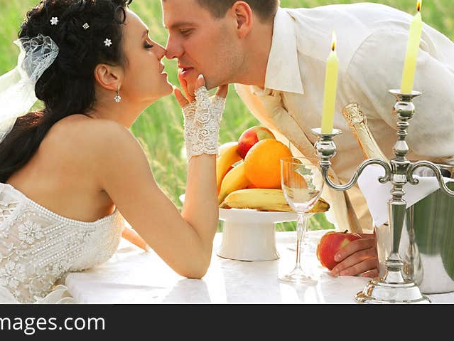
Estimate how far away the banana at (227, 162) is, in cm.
337.9
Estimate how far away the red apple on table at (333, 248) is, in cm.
291.0
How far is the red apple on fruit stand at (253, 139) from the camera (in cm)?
328.5
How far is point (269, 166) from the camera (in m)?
3.061
